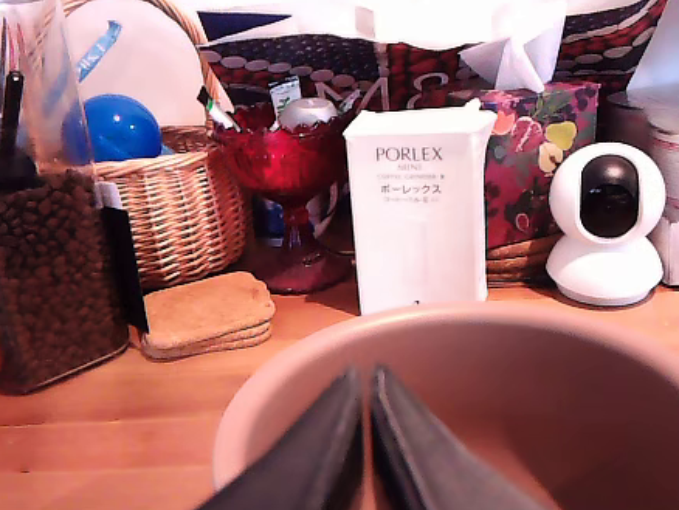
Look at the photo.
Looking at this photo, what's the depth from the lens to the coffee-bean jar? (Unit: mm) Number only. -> 396
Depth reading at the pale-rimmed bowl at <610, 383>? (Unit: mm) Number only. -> 241
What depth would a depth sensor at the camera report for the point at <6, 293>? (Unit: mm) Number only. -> 408
